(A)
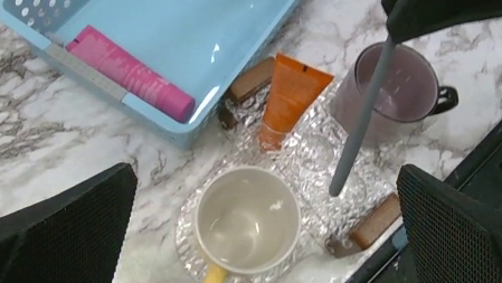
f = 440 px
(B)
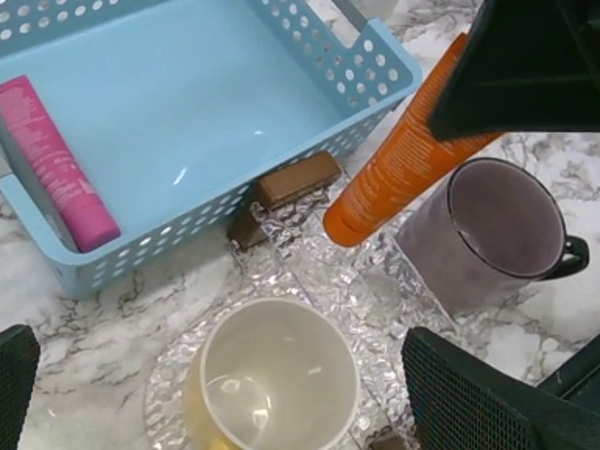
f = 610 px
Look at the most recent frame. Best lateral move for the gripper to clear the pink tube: right.
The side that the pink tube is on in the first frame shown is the left.
